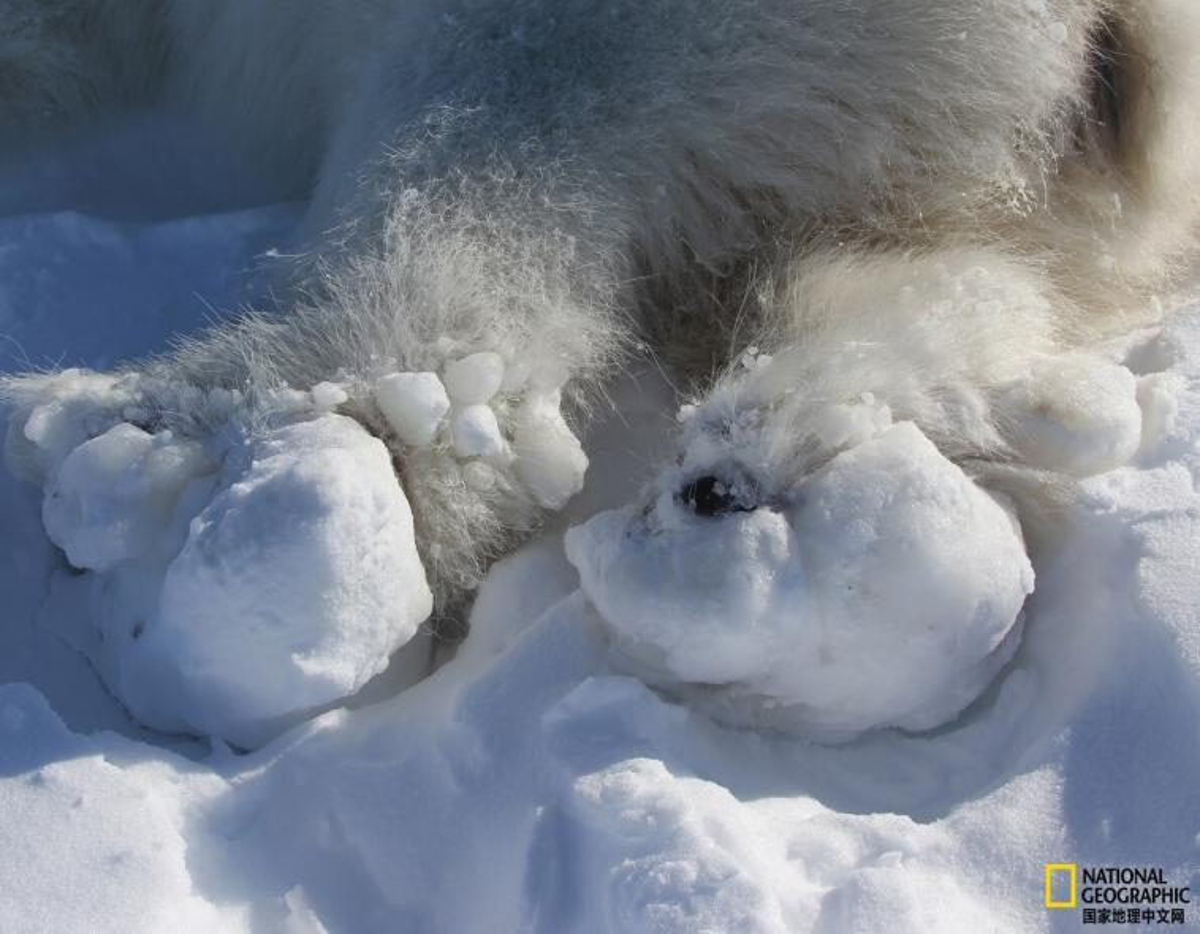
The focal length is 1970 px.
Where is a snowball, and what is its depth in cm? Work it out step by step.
Location: (820, 594)
Edges: (596, 603), (1032, 581)
Size in the image = √((1032 − 596)² + (603 − 581)²) = 437 px
Real size ≈ 11.5 cm
Depth = focal length × real size / size in the image = 1970 × 11.5 / 437 = 51.8 cm
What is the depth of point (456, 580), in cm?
55.5
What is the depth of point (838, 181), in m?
0.592
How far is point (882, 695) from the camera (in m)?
0.520
